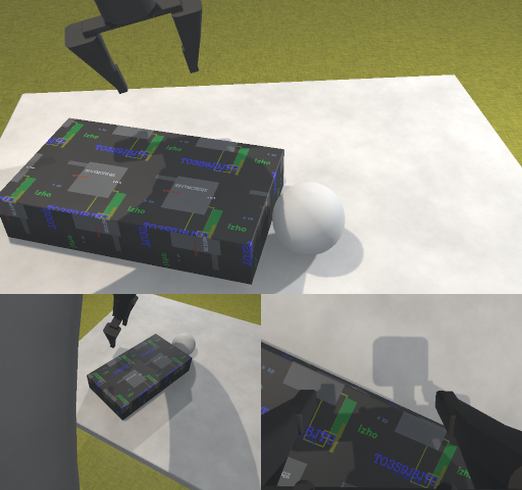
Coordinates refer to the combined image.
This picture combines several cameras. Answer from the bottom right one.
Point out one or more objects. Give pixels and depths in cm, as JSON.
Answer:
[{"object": "box", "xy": [335, 433], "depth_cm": 20.8}]

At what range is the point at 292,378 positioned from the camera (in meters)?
0.193

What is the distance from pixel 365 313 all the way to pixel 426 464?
0.143m

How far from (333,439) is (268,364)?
0.073m

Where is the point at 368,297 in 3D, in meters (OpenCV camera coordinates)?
(-0.022, -0.087, 0.248)

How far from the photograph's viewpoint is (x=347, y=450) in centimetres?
21.2

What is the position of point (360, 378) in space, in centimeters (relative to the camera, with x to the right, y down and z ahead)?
(-3.0, -1.3, 25.8)

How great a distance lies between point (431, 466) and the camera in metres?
0.233

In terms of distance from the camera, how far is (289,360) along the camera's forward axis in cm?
19.1

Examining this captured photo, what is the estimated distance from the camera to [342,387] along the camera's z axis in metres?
0.204

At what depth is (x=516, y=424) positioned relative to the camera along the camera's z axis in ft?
1.015

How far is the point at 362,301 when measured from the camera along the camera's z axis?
24.7cm

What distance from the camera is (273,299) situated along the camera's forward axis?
0.227 metres
